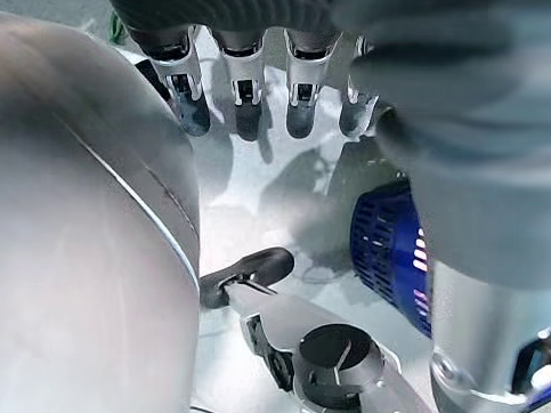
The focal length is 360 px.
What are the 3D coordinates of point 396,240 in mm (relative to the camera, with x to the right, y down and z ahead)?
(192, 54, 565)

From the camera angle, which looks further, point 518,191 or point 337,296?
point 337,296

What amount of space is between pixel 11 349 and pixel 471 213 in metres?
0.099

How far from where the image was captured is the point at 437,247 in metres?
0.086

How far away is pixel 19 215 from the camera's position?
0.281 feet

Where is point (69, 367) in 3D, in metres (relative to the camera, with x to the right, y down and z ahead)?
(-0.049, 0.038, 0.084)

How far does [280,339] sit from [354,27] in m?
0.360

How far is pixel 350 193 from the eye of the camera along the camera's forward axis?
76.3cm

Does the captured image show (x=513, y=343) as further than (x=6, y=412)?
Yes

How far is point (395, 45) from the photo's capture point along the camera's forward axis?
6.0 centimetres

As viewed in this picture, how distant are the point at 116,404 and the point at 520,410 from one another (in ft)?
0.465

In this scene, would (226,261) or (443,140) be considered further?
(226,261)

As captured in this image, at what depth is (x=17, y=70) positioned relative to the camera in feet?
0.334

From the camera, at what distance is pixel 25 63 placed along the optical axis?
105 mm

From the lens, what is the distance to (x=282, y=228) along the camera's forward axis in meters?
0.725

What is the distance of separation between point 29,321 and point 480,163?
3.85 inches

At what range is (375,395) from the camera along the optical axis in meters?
0.288

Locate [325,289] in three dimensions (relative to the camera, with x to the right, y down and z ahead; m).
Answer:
(0.112, 0.187, 0.796)

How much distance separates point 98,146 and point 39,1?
0.571m

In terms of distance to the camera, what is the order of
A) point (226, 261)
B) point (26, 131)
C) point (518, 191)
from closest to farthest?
point (518, 191) < point (26, 131) < point (226, 261)

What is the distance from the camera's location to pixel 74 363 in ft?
0.281

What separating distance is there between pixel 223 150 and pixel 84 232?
0.566 m

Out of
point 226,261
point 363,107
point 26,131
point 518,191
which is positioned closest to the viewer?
point 518,191
